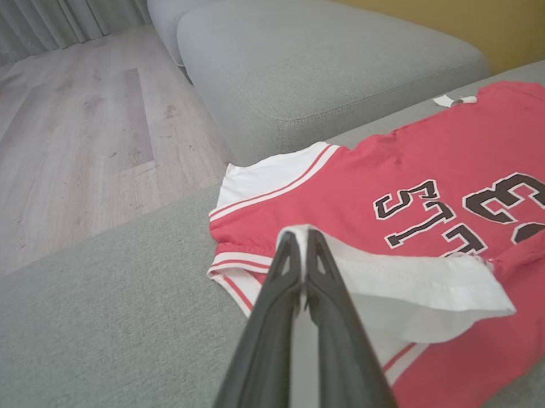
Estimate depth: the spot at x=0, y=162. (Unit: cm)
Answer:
129.9
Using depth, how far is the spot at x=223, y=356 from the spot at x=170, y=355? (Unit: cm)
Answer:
3.9
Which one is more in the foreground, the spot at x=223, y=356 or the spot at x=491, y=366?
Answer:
spot at x=491, y=366
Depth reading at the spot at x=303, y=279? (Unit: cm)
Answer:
8.1
